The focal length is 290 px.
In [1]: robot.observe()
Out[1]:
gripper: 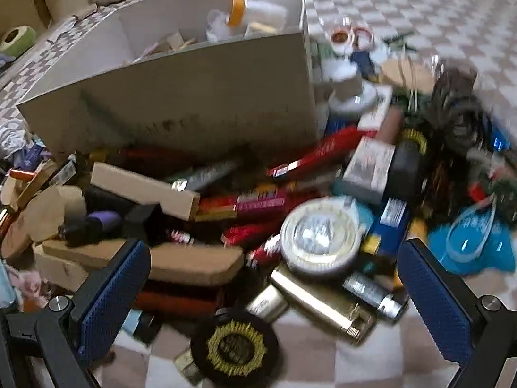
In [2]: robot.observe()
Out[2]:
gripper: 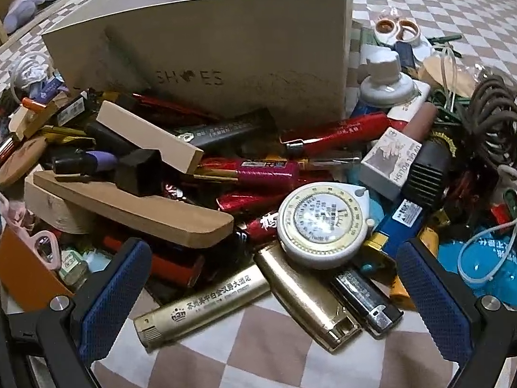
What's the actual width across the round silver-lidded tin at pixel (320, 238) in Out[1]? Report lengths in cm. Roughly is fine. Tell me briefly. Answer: Around 5 cm, I'd say.
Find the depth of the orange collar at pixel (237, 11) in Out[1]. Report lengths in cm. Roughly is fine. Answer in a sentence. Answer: It's roughly 35 cm from the lens.
